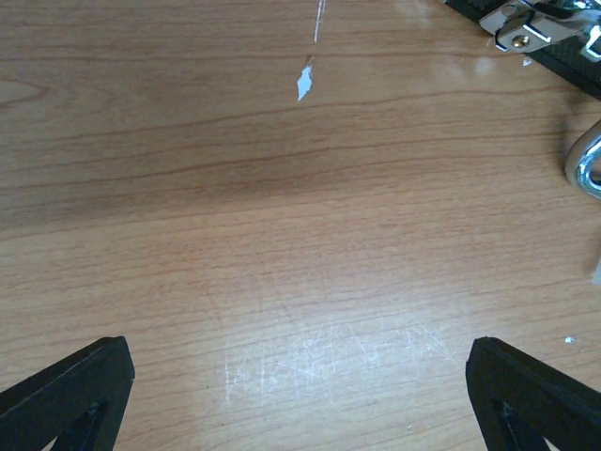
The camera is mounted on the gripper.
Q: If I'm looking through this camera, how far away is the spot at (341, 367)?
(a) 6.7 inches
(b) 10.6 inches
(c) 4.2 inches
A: (a)
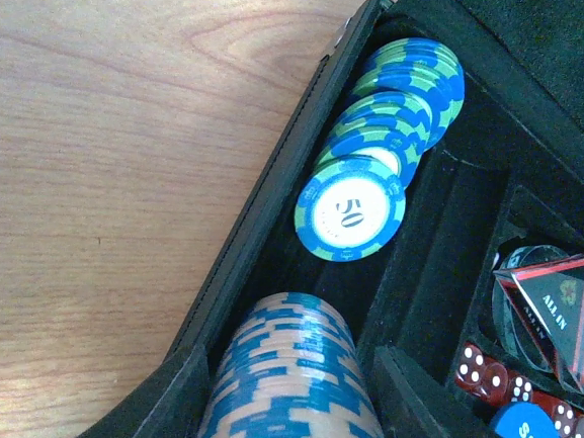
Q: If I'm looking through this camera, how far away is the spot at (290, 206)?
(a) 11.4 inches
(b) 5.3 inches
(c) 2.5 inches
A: (b)
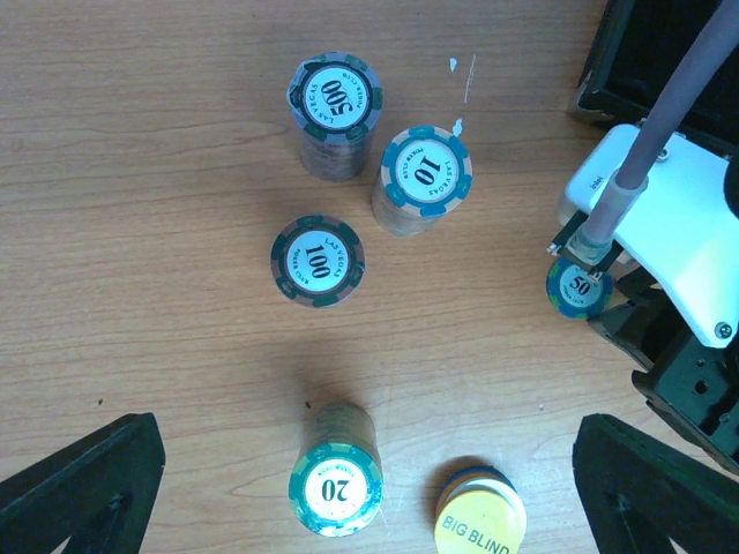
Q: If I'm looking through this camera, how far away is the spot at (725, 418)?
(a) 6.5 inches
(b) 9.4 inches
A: (a)
